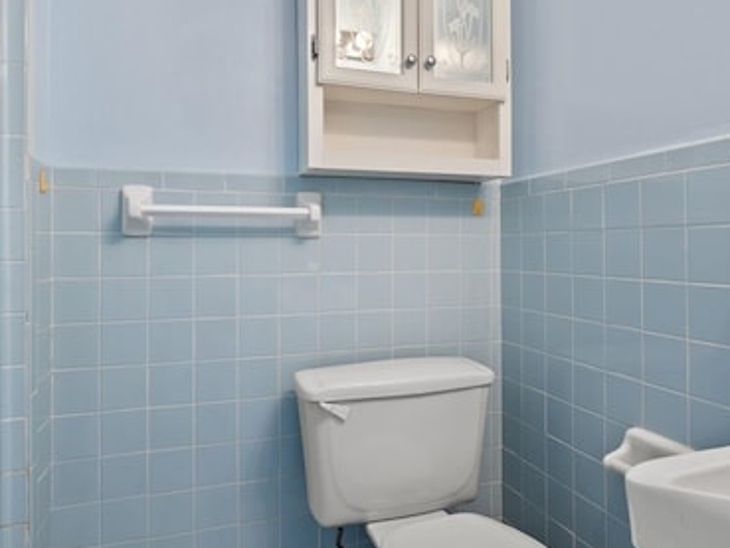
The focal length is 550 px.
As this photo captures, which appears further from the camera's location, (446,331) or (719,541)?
(446,331)

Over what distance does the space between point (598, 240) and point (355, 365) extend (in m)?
0.67

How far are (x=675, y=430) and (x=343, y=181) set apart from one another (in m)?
0.96

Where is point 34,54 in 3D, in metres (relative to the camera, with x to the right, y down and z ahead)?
(-0.72, -0.48, 1.21)

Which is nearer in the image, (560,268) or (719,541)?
(719,541)

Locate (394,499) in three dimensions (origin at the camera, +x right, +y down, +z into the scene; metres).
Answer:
(0.07, 0.54, 1.33)

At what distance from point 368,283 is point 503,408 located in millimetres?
554

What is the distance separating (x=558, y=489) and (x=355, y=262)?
0.78 metres

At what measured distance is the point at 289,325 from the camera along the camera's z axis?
4.73 feet

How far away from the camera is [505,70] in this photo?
1411mm

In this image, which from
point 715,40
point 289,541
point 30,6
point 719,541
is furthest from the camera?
point 289,541

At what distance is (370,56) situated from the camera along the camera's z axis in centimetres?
133

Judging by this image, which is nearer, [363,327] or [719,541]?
[719,541]

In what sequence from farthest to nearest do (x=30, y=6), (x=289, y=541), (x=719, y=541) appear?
(x=289, y=541), (x=30, y=6), (x=719, y=541)

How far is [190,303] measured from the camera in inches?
54.1

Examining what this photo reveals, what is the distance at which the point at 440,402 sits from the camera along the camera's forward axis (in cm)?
134

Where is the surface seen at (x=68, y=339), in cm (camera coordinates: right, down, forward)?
(-69, 15, 129)

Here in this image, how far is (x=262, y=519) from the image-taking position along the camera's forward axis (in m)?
1.44

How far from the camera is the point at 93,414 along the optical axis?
1.32 meters

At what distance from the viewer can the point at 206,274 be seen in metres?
1.38

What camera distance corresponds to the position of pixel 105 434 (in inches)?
52.2

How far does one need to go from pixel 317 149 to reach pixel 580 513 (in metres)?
1.07

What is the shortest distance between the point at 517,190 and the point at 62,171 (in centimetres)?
116
